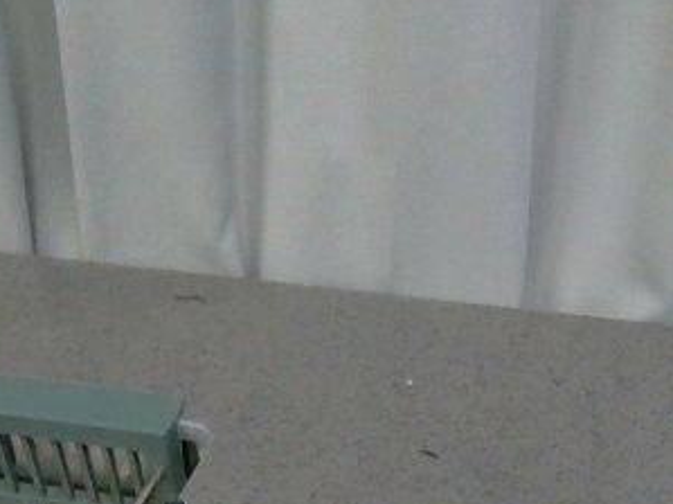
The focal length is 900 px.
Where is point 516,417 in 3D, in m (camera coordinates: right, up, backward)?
(0.113, -0.104, -0.551)

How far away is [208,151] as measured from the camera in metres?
0.693

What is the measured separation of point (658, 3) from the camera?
21.96 inches

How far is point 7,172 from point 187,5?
0.679 feet

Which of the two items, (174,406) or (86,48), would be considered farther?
(86,48)

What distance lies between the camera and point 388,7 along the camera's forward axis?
60.3 cm

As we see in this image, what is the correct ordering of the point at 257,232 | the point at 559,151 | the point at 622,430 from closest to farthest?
the point at 622,430 < the point at 559,151 < the point at 257,232

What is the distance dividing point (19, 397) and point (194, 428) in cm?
10.7

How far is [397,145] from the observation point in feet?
2.104

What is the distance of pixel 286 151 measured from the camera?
26.40 inches

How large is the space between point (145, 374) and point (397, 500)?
0.680ft

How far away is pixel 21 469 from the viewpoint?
0.582 metres

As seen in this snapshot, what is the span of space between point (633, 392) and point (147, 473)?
0.315 m

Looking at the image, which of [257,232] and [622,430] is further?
[257,232]

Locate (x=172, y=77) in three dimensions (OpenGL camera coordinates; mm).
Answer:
(-110, 118, -667)

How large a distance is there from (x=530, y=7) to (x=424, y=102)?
94 millimetres

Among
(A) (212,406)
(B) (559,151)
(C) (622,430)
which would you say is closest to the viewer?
(C) (622,430)

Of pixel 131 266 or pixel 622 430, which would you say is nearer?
pixel 622 430

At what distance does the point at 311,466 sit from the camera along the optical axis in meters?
0.518

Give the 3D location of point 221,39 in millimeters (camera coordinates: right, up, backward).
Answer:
(-75, 143, -657)

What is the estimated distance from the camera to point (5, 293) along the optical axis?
0.712 meters

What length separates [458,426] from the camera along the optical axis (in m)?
0.546

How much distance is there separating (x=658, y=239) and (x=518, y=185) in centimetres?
10.8
